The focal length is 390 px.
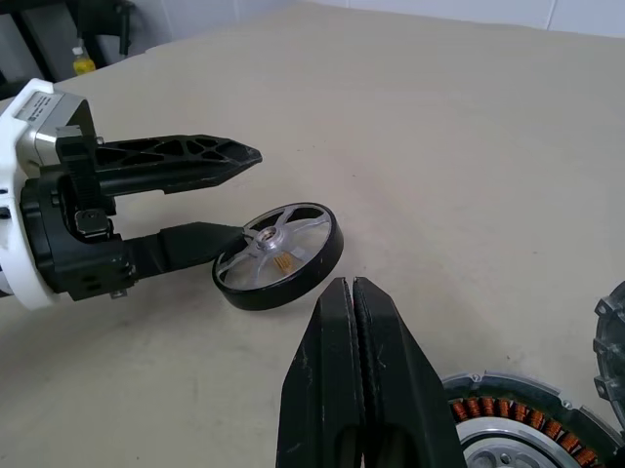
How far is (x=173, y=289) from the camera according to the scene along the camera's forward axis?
24.6 cm

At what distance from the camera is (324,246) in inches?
8.10

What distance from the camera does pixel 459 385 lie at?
0.507ft

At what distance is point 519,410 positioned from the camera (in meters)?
0.147

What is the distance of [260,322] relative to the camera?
0.716 ft

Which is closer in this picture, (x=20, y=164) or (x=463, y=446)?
(x=463, y=446)

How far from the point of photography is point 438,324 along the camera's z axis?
20.2cm

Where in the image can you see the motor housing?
(519, 419)

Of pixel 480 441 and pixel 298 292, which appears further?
pixel 298 292

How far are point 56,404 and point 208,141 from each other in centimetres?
15.9

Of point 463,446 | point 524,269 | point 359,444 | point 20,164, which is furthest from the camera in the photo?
point 524,269

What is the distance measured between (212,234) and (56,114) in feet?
0.333

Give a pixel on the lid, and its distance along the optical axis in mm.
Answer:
(611, 340), 124 mm

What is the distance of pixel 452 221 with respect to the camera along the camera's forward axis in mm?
260

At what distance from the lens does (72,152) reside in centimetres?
16.9

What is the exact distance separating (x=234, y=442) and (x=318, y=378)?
132 millimetres

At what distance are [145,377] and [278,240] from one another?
105mm

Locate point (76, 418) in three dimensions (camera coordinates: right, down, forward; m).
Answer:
(-0.118, 0.095, 0.189)

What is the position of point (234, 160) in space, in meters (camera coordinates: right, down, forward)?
(-0.037, -0.036, 0.191)

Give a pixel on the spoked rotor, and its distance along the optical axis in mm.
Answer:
(279, 256), 223 mm
